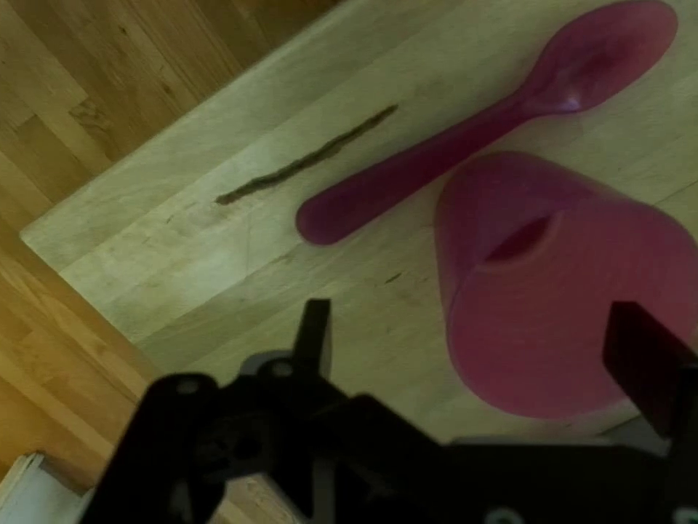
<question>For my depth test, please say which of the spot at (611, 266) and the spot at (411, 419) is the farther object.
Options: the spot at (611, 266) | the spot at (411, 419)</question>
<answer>the spot at (411, 419)</answer>
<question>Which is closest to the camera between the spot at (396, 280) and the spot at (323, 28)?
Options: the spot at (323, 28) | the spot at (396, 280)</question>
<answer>the spot at (323, 28)</answer>
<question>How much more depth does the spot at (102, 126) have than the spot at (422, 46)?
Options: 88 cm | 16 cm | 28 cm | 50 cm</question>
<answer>88 cm</answer>
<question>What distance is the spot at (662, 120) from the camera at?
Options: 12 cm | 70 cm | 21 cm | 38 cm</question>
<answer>21 cm</answer>
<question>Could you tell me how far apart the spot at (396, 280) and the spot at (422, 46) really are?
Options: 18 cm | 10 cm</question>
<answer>10 cm</answer>
